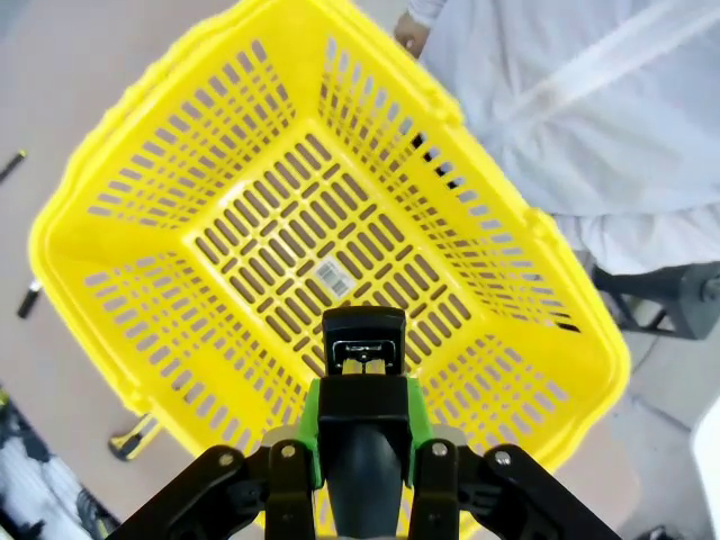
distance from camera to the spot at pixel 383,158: 12.7 inches
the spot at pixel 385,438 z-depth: 4.5 inches
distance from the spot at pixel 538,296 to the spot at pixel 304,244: 8.7 inches
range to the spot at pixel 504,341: 14.1 inches
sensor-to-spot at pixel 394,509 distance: 4.8 inches
